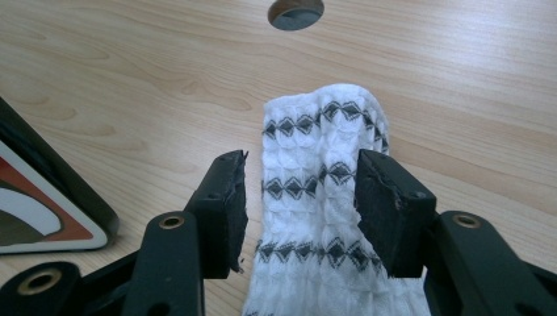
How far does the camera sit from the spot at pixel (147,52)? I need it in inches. 10.3in or so.
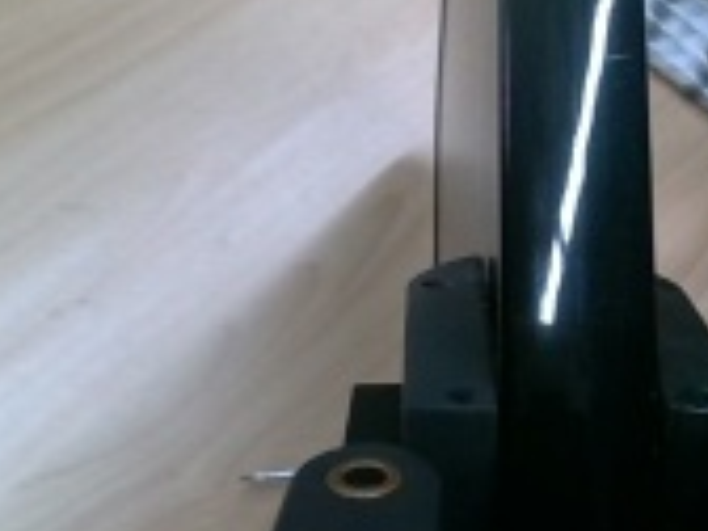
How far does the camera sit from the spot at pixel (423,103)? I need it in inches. 16.3in or so.
